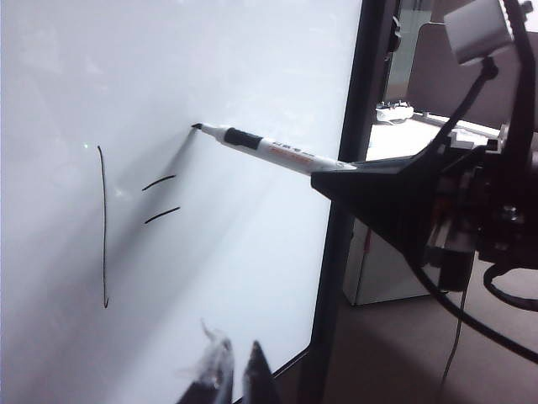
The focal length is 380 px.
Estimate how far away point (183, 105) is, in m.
0.280
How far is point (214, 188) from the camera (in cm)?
33.1
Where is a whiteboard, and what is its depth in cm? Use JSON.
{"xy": [118, 76], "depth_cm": 24.1}
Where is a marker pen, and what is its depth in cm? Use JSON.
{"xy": [267, 149], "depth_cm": 26.1}
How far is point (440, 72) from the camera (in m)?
1.450
